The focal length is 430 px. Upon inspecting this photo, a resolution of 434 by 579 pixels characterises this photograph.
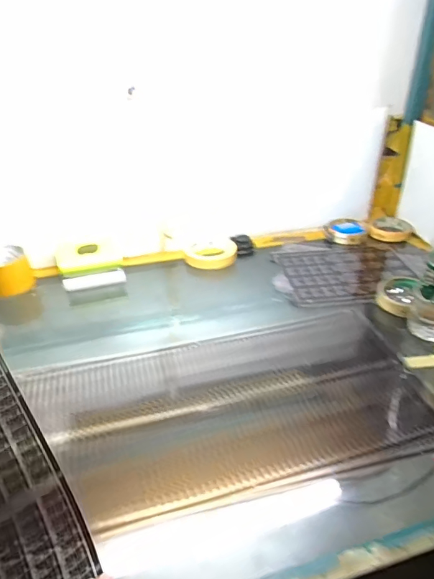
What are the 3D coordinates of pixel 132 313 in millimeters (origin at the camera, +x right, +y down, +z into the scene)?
(-176, 53, 913)

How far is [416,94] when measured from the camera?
2.897 ft

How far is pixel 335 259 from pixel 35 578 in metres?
0.69

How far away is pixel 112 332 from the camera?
3.025 ft

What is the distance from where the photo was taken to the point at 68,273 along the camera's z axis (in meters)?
0.75

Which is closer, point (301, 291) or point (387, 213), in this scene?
point (301, 291)

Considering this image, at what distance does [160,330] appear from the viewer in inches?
37.51

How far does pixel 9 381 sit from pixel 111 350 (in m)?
0.51

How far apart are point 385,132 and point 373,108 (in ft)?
0.22

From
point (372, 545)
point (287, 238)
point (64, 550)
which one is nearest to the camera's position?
point (64, 550)

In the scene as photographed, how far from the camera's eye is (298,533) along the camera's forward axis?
0.55 m

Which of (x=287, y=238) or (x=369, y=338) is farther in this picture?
(x=287, y=238)

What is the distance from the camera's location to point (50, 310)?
814 mm

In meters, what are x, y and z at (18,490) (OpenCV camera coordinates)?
(-0.169, 0.172, 0.361)

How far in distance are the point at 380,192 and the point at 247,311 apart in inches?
16.39

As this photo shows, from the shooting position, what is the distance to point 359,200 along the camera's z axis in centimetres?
94.0

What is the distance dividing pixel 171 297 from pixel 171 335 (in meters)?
0.10

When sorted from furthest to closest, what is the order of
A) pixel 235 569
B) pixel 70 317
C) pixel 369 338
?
pixel 70 317 > pixel 369 338 > pixel 235 569

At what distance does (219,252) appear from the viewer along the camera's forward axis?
85.5cm

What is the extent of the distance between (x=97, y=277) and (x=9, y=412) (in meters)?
0.38

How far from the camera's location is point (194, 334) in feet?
3.16

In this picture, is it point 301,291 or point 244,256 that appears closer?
point 301,291

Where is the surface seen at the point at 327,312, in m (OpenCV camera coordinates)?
(0.175, 0.037, 0.669)
